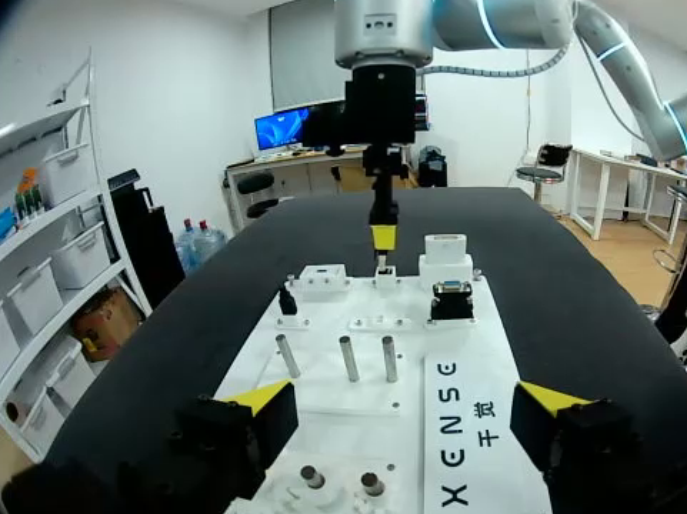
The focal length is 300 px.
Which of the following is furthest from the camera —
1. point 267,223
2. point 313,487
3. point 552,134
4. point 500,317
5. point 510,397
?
point 552,134

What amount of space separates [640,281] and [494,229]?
2032 mm

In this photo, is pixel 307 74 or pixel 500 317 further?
pixel 307 74

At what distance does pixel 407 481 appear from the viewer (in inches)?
5.37

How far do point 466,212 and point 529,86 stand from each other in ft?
9.604

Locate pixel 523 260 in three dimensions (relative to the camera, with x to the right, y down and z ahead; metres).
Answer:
(0.245, 0.002, 0.361)

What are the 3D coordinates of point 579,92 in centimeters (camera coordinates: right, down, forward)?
(207.3, -163.1, 184.6)

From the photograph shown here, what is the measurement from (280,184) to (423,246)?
291.1cm

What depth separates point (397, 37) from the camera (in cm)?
20.1

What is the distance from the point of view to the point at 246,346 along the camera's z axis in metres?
0.286

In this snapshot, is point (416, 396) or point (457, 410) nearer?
point (457, 410)

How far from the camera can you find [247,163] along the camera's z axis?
8.944 feet

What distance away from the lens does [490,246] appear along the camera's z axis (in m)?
0.418

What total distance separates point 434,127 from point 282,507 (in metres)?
3.262

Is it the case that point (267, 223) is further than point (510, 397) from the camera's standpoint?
Yes

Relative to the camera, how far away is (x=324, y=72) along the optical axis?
291.2 centimetres

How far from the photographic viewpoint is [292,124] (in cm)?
291.9

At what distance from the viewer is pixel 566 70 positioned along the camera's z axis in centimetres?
187.8

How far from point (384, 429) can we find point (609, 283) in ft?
1.110

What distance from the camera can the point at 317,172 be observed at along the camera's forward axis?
299.5cm

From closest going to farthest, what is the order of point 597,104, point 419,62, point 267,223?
point 419,62
point 267,223
point 597,104

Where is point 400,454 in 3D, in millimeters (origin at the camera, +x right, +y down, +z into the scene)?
(30, 122, 154)

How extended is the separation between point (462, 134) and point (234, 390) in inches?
126.35
